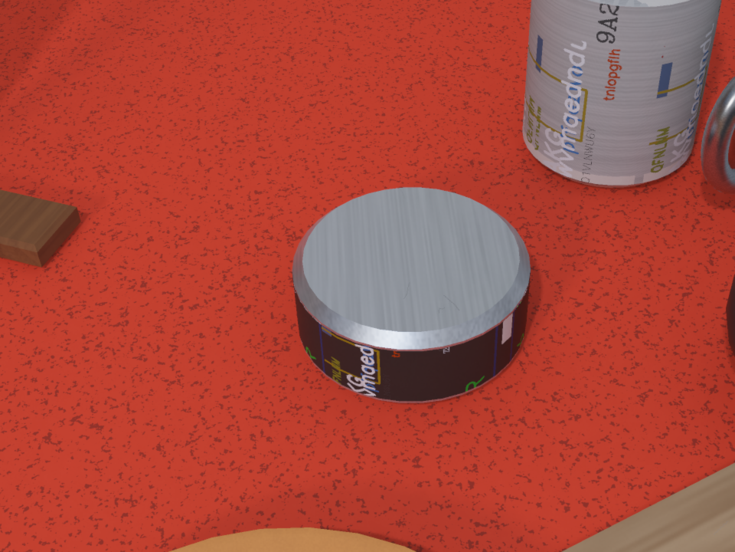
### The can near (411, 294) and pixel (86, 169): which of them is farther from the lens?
pixel (86, 169)

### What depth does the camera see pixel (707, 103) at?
51.8 centimetres

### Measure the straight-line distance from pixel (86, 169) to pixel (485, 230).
19.5 centimetres

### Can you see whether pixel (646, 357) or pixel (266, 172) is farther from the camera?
pixel (266, 172)

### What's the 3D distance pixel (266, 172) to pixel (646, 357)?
18.6 centimetres

